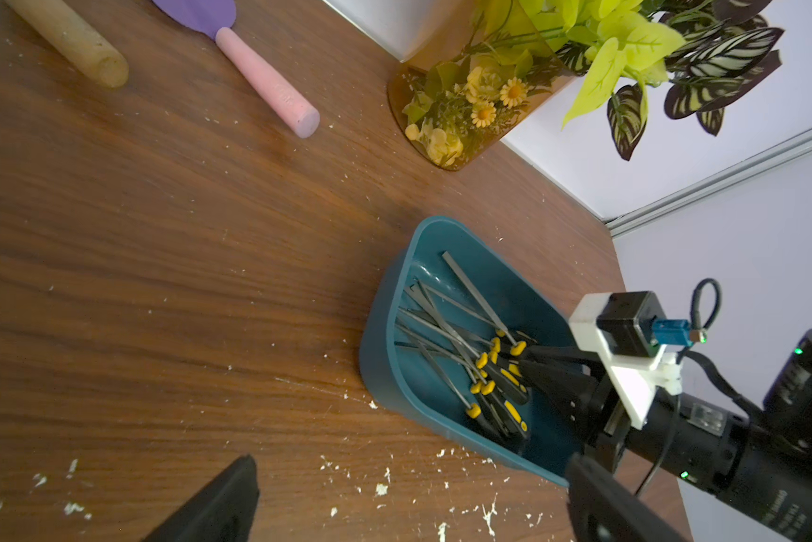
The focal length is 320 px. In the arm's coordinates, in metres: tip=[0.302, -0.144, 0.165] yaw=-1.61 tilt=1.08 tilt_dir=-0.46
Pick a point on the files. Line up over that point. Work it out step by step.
Files: at (449, 329)
Going straight down, the gripper lands at: (264, 460)
Error right in the picture ~ 0.149 m
Error up in the picture ~ 0.107 m
Picture right, in the arm's axes = (cos(yaw), sin(yaw)) = (cos(-1.61), sin(-1.61)) = (-0.039, -0.999)
Picture up, in the arm's axes = (-sin(yaw), cos(yaw)) = (0.999, -0.039)
Move = error right * picture right + error up * picture up = 0.149 * (-0.039, -0.999) + 0.107 * (0.999, -0.039) = (0.101, -0.153) m
New position = tip + move = (0.302, -0.144) + (0.101, -0.153) = (0.403, -0.297) m
Length of the move = sqrt(0.101**2 + (-0.153)**2) = 0.183 m
Lined up already (within 0.02 m)? 0.183 >= 0.02, so no
